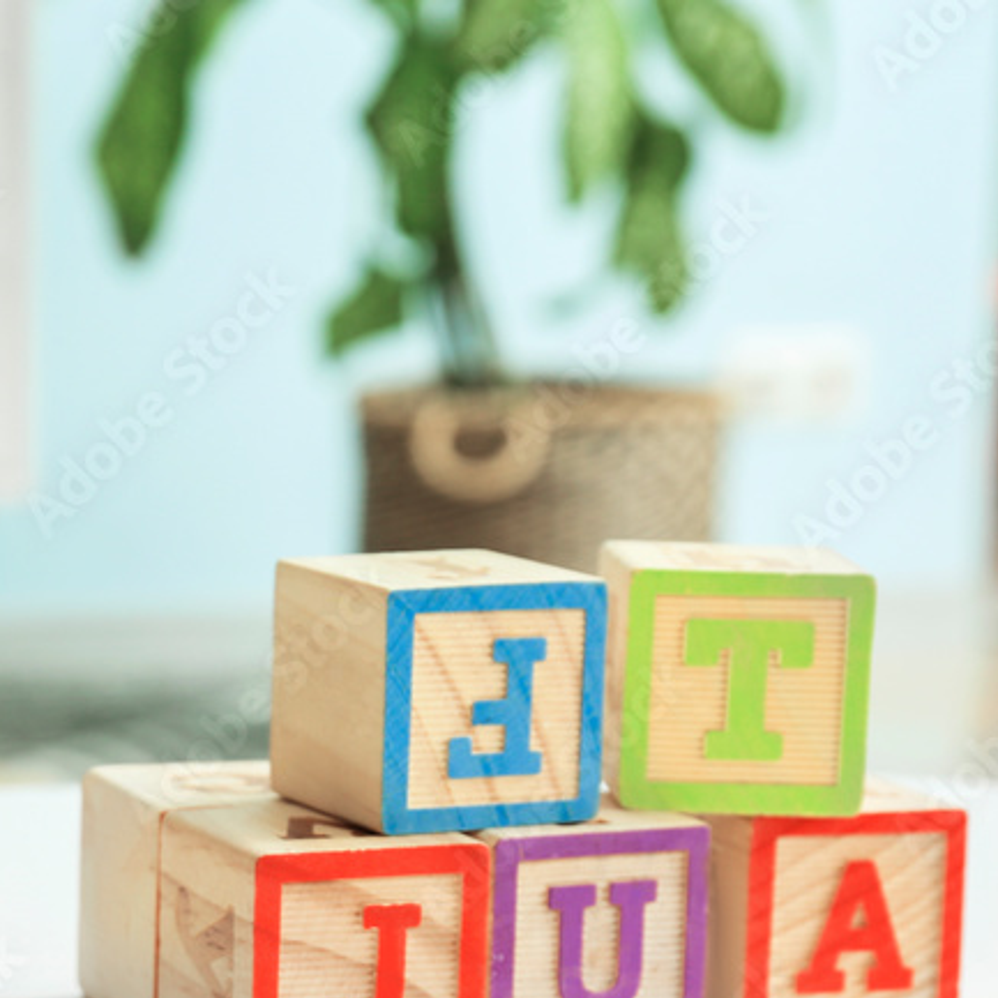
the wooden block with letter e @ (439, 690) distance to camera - 687 millimeters.
